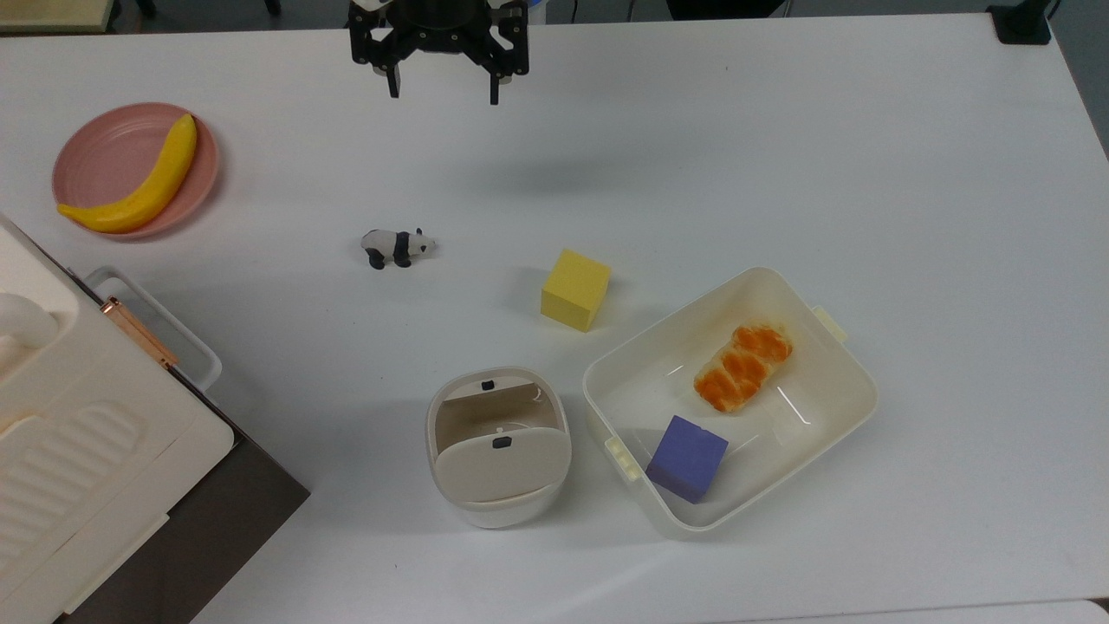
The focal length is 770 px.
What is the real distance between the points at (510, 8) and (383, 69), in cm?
12.5
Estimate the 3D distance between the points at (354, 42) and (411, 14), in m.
0.081
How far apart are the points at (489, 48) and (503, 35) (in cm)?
2.8
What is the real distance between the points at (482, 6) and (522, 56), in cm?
6.1
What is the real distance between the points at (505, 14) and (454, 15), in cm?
5.8
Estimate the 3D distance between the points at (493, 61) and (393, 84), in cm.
9.6
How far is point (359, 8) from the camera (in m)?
0.611
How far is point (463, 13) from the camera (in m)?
0.585
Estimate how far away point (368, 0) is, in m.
0.511
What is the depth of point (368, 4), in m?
0.514
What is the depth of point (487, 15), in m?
0.625
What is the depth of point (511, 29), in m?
0.622
